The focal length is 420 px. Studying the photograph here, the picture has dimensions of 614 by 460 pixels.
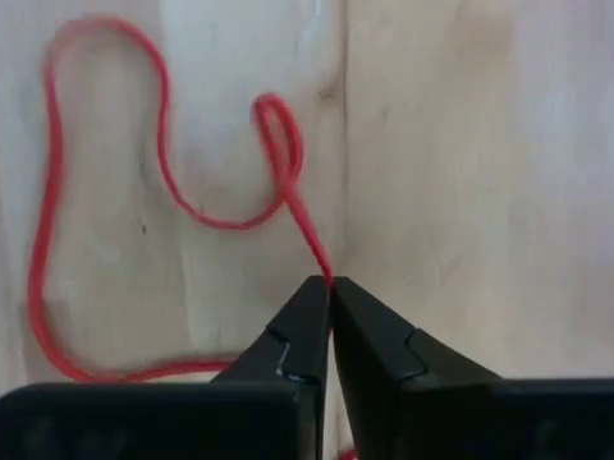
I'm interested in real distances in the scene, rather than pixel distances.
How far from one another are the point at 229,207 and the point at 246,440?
7.7 cm

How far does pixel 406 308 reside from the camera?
0.376 ft

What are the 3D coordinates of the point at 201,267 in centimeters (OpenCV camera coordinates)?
(-2.8, 1.0, 10.9)

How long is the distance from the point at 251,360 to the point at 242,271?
0.048m

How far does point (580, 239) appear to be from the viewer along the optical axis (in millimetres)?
116

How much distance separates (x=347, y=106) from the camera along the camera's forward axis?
106 millimetres

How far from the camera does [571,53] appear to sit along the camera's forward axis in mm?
109

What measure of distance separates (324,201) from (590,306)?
0.082 meters

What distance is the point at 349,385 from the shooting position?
8.9 centimetres

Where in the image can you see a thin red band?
(166, 171)

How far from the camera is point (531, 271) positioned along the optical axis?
0.116 meters

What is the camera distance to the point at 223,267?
4.30 inches

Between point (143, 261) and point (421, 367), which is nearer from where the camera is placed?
point (421, 367)

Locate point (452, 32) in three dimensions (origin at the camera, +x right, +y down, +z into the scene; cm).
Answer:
(3.7, -5.0, 10.6)

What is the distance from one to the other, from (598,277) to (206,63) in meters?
0.121

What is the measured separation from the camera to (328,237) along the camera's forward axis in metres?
0.110

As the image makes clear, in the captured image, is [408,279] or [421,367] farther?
[408,279]
